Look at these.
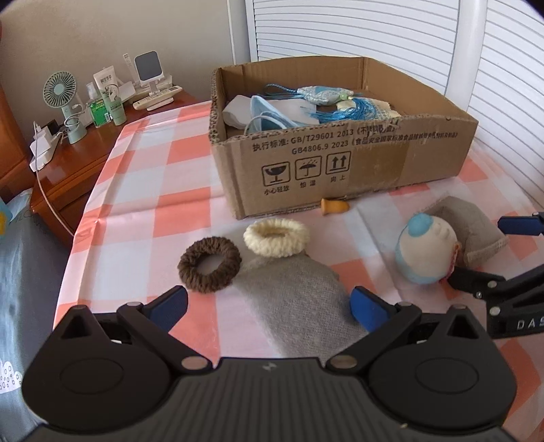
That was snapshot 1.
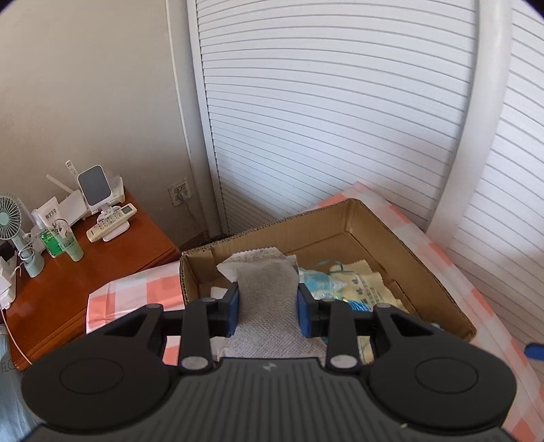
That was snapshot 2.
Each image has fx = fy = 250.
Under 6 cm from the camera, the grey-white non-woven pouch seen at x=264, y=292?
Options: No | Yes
No

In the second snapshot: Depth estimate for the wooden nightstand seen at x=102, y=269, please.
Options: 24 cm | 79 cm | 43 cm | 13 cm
43 cm

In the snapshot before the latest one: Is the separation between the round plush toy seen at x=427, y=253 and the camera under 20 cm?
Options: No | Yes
Yes

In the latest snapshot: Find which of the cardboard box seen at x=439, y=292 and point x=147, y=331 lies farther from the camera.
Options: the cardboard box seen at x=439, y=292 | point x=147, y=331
the cardboard box seen at x=439, y=292

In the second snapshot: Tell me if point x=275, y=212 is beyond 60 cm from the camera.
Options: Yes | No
Yes

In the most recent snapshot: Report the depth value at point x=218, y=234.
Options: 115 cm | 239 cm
115 cm

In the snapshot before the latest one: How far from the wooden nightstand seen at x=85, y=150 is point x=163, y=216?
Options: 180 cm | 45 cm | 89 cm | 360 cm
45 cm

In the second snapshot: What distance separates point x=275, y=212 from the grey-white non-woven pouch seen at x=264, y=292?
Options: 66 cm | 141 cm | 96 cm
66 cm

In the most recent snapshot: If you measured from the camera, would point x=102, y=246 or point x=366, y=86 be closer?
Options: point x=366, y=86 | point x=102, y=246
point x=366, y=86

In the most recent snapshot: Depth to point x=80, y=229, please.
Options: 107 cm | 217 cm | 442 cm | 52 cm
52 cm

